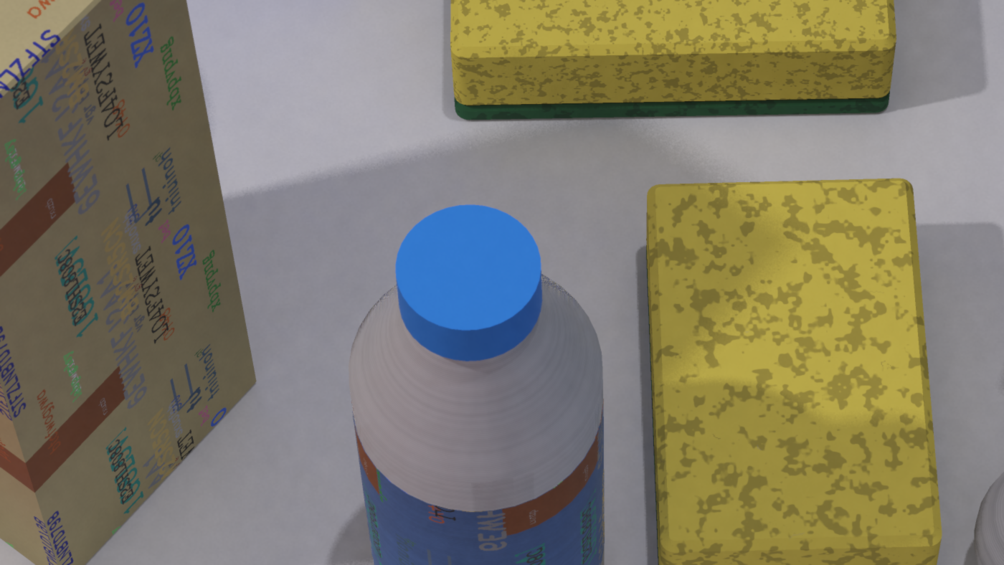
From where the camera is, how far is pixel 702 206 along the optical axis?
0.86 meters

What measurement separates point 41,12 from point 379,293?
0.670 ft

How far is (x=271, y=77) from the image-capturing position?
0.92 m

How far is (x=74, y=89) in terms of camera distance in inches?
28.11

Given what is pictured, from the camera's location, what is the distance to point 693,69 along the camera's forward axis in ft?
2.92

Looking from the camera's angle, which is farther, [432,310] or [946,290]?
[946,290]

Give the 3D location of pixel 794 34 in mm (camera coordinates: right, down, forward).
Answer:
(73, -62, 885)

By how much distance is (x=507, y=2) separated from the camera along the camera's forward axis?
2.927 ft

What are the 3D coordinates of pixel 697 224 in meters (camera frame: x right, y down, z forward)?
(0.047, -0.014, 0.858)

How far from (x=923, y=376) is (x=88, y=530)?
0.20m

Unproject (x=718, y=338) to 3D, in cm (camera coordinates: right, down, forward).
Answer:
(5.2, 1.3, 84.2)

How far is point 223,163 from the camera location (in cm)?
90.8

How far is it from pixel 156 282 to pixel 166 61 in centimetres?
7.3

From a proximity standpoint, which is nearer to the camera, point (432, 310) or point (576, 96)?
point (432, 310)

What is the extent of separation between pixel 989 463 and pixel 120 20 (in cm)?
26.2

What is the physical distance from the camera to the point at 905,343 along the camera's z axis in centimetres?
84.0

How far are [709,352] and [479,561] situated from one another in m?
0.09

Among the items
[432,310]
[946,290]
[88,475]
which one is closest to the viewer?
[432,310]

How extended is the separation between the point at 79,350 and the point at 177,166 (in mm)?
48

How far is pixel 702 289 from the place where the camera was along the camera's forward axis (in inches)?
33.43

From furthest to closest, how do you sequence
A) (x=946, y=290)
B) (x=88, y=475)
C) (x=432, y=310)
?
(x=946, y=290) > (x=88, y=475) > (x=432, y=310)

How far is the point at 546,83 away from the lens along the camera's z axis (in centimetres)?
89.7

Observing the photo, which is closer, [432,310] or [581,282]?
[432,310]
